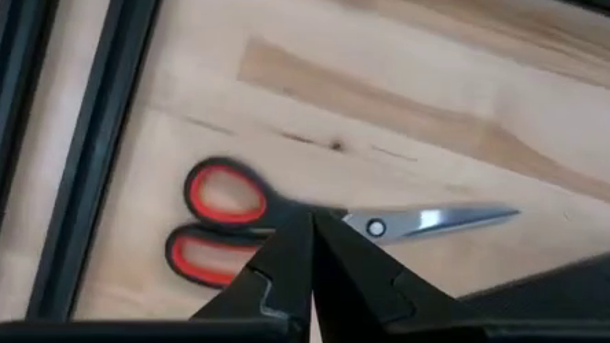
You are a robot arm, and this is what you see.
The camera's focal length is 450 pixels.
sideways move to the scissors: 37mm left
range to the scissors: 246mm
